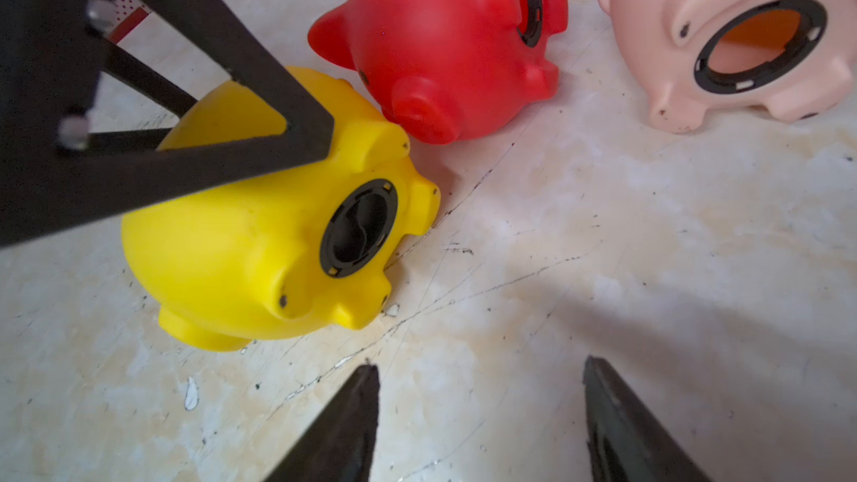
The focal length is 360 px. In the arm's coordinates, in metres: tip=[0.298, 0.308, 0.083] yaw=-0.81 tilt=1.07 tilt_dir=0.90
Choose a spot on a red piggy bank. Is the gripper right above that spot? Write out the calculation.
Red piggy bank: pixel (443, 25)
Where the gripper would land: (518, 411)
Gap right in the image ≈ -0.011 m
Gap up in the image ≈ 0.126 m
Image right, in the arm's axes = (cos(yaw), sin(yaw)) = (cos(-0.81), sin(-0.81)) = (0.689, -0.724)
Image up, in the arm's axes = (-sin(yaw), cos(yaw)) = (0.724, 0.689)
Move = gap right × image right + gap up × image up = -0.011 × (0.689, -0.724) + 0.126 × (0.724, 0.689) = (0.084, 0.095) m
Target = tip + move = (0.298, 0.308) + (0.084, 0.095) = (0.382, 0.403) m
Length of the move = √(0.084² + 0.095²) = 0.127 m
Lined up (within 0.02 m)? 0.127 ≥ 0.02, so no
